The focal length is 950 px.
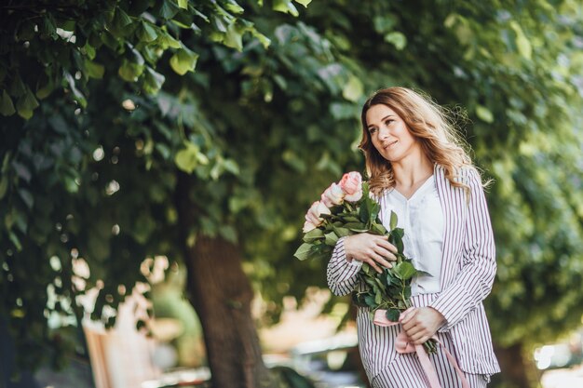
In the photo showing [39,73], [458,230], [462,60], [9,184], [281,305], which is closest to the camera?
[458,230]

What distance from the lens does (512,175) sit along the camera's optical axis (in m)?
8.77

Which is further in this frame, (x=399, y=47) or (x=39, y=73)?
(x=399, y=47)

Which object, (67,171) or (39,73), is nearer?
(39,73)

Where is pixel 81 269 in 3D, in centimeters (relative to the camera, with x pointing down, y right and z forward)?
(64, -179, 806)

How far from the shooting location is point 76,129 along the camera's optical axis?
614 centimetres

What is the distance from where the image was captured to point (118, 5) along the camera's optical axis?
4004mm

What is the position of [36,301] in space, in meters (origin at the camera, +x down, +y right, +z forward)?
(0.77, -1.82, 6.77)

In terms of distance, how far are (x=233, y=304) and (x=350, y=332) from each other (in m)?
16.5

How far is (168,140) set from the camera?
618 centimetres

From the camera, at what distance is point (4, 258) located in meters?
6.32

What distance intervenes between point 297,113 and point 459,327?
3.56 m

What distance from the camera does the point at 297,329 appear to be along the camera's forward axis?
3678 centimetres

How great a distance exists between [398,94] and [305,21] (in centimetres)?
308

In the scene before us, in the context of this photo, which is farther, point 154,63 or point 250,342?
point 250,342

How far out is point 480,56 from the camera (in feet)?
21.9

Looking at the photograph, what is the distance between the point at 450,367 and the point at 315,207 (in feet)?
2.56

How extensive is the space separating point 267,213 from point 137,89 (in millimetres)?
2442

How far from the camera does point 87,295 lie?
24.3ft

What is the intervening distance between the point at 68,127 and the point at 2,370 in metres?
1.93

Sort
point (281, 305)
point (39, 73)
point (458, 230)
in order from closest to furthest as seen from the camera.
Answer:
1. point (458, 230)
2. point (39, 73)
3. point (281, 305)

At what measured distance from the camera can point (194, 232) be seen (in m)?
7.12

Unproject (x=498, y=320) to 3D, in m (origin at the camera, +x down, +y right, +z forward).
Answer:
(1.54, 2.51, 11.47)
